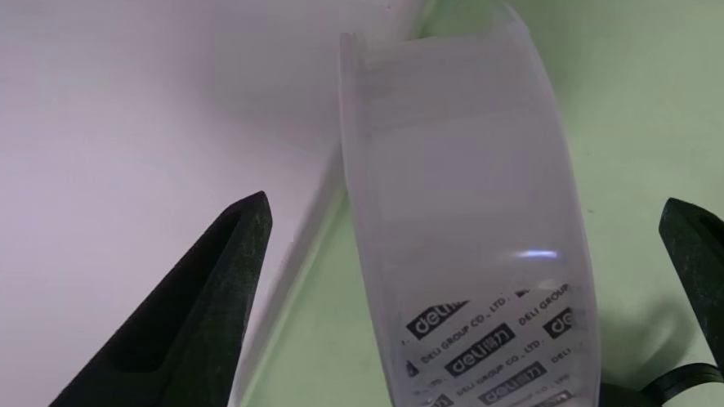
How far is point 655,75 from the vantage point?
168 mm

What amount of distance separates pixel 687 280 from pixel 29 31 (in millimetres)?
209

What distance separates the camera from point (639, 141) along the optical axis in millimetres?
173

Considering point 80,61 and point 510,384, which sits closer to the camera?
point 510,384

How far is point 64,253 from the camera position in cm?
20.2

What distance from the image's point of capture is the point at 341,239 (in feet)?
0.618

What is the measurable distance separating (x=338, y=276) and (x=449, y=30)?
0.092m

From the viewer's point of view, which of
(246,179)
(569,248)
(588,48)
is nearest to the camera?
(569,248)

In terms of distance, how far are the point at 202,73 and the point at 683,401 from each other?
21.5cm

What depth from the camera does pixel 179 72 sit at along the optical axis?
185mm

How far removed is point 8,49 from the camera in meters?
0.189

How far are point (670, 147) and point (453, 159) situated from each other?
0.420 ft

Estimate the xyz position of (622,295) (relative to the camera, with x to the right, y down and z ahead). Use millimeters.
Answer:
(96, 34, 183)

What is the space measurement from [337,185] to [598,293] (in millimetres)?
103

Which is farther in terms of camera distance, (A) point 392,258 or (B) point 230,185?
(B) point 230,185

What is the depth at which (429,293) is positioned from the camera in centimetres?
8.5

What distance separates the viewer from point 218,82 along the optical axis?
0.184 metres

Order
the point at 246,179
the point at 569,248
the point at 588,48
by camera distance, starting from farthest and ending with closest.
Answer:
the point at 246,179
the point at 588,48
the point at 569,248

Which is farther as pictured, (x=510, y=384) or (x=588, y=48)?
(x=588, y=48)

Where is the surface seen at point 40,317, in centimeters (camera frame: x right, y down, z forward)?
(-11.8, 4.3, 20.8)

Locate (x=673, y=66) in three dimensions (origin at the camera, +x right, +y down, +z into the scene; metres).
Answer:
(0.105, -0.046, 0.167)

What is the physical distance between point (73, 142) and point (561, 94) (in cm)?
16.8

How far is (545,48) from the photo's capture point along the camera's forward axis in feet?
0.560
